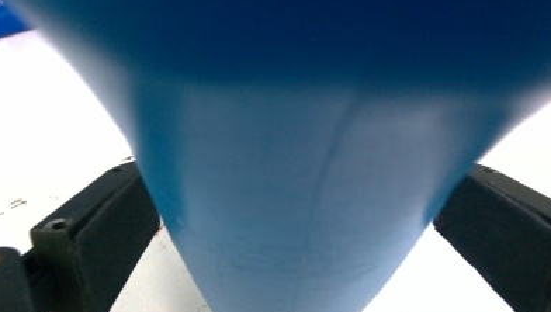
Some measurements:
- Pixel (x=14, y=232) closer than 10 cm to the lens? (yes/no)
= No
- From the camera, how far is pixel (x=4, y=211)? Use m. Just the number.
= 0.170
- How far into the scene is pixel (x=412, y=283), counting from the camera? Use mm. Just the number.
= 154
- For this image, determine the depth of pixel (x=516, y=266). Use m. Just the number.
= 0.069
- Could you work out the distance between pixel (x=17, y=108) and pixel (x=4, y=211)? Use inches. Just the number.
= 3.4
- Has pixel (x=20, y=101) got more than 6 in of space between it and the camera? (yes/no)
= Yes
